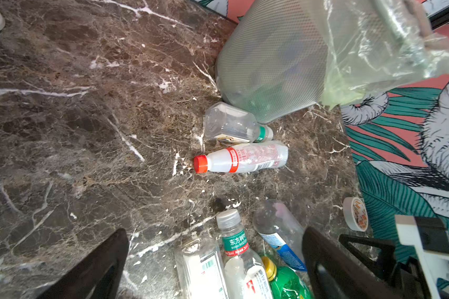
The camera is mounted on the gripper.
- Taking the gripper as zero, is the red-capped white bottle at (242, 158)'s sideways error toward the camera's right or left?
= right
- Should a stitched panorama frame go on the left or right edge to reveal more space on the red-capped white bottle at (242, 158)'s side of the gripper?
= right
